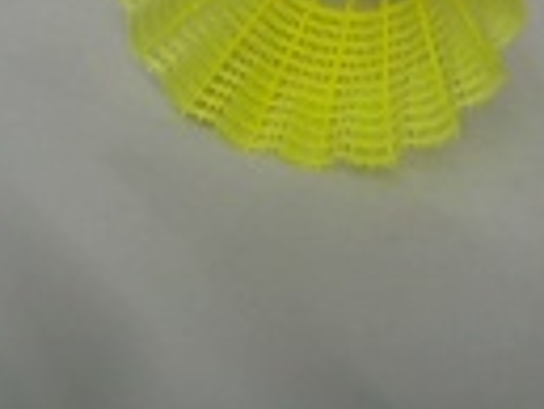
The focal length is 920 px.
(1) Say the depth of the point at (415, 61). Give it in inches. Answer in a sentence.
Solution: The camera sees the point at (415, 61) at a depth of 6.5 inches.
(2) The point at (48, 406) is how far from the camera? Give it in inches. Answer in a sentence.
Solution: The point at (48, 406) lies at roughly 5.4 inches from the camera.
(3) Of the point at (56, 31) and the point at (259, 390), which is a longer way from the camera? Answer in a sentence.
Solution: Between the point at (259, 390) and the point at (56, 31), the one that lies farther from the camera is the point at (56, 31).
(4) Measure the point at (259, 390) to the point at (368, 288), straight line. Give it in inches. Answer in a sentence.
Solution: In the real scene, the point at (259, 390) and the point at (368, 288) are separated by 1.0 inches, point to point.
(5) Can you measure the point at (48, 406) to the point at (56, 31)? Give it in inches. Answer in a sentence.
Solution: The vector from the point at (48, 406) to the point at (56, 31) has a length of 3.0 inches.
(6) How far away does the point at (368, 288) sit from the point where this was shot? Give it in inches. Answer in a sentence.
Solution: The distance from the camera to the point at (368, 288) is 5.9 inches.
